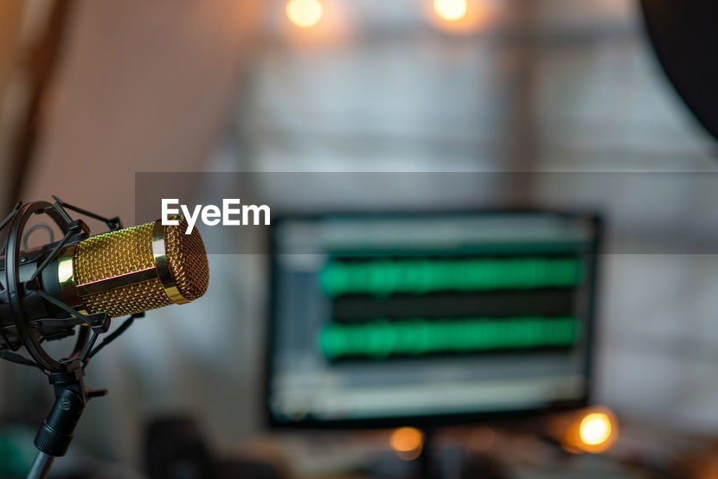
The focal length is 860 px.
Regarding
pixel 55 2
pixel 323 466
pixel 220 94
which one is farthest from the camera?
pixel 220 94

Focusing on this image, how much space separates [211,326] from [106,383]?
0.30 m

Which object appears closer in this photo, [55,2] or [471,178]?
[55,2]

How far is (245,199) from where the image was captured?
6.46 feet

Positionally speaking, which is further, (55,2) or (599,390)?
(599,390)

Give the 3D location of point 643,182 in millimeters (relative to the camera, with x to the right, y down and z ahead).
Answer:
(536, -110, 1657)

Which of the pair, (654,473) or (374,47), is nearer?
(654,473)

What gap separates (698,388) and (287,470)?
818 millimetres

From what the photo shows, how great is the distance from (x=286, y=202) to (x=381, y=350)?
720 millimetres

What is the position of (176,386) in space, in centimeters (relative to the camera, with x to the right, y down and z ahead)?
(-44, 36, 206)

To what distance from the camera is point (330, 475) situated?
1.41 m

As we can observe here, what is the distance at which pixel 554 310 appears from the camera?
4.53 ft

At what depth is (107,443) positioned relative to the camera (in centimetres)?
212

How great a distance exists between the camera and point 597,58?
1.66m

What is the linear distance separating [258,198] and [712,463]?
3.48 ft

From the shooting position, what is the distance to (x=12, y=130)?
4.51 ft

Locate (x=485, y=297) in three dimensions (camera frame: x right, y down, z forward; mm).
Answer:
(193, 89, 1328)

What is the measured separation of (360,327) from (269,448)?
36 cm

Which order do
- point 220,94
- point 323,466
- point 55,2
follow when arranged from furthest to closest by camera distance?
point 220,94, point 323,466, point 55,2

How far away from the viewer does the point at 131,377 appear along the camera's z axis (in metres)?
2.10

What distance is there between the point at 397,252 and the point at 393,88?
0.64m

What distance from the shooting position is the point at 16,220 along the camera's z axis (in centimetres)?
54

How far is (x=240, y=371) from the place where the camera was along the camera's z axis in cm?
202
